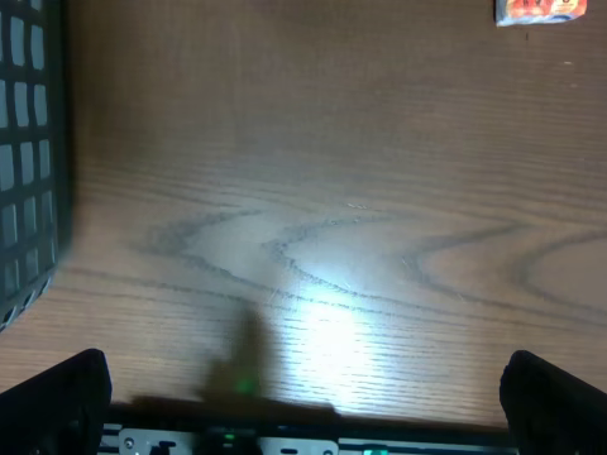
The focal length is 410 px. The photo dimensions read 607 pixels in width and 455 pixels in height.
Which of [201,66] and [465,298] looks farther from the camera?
[465,298]

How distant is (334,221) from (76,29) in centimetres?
24.6

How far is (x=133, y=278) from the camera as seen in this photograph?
0.356 metres

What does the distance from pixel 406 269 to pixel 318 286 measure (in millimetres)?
78

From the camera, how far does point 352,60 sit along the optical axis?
311mm

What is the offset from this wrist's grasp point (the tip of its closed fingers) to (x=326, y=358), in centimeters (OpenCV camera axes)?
(2.2, 8.6, 28.0)

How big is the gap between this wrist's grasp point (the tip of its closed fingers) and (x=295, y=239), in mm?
253

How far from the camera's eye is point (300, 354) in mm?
374

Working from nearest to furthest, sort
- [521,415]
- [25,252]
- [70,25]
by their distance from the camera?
[521,415] → [25,252] → [70,25]

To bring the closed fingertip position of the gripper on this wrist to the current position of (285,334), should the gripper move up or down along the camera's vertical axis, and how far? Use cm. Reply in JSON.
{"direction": "down", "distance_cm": 6.2}

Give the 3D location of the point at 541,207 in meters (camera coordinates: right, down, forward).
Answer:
(0.198, -0.016, 0.339)

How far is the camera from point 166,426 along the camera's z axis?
37.2 centimetres

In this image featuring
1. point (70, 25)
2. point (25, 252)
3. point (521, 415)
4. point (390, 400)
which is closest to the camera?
point (521, 415)

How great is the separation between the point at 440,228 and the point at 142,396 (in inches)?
12.37

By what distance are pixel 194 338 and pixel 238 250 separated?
0.307 ft

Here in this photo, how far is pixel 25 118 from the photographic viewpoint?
259 mm

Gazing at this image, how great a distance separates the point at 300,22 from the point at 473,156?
170 millimetres

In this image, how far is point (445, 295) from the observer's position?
1.178ft

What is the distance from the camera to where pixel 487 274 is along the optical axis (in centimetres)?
35.4

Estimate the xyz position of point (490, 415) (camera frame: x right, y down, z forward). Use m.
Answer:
(0.179, 0.180, 0.390)

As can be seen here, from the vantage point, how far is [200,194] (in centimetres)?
33.7

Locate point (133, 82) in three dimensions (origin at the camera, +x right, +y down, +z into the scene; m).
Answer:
(-0.131, -0.112, 0.315)

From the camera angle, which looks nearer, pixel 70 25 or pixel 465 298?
pixel 70 25

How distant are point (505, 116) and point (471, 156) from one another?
0.039 meters

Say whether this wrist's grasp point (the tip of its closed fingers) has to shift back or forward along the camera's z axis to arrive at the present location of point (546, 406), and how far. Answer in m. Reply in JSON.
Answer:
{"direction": "back", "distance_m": 0.017}

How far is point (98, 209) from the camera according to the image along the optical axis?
34.0cm

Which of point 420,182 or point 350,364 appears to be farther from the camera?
point 350,364
